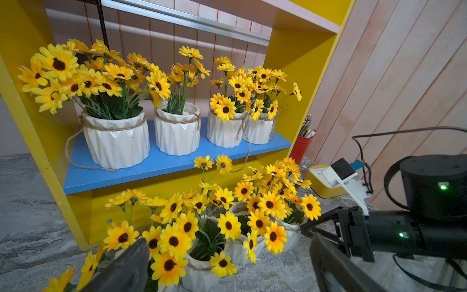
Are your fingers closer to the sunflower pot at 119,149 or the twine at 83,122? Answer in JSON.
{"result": "sunflower pot"}

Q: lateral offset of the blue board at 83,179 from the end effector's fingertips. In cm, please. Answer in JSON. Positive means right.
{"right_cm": -21.5}

